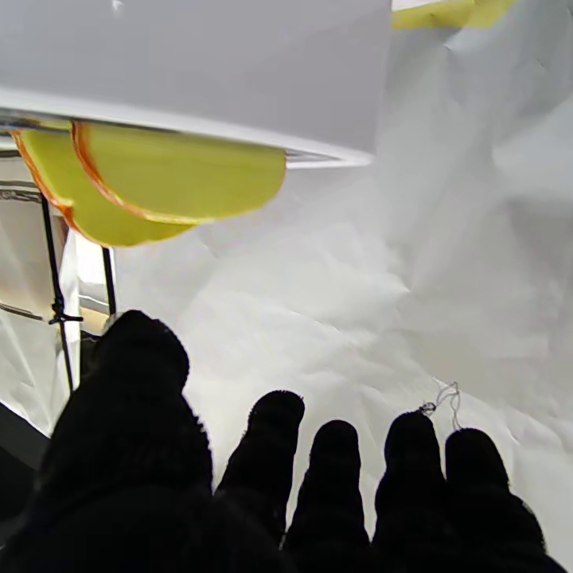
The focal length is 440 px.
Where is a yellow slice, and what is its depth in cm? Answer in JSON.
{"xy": [189, 180], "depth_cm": 16.6}
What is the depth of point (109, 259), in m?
1.04
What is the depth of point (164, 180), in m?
0.16
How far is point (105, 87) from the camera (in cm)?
11.0
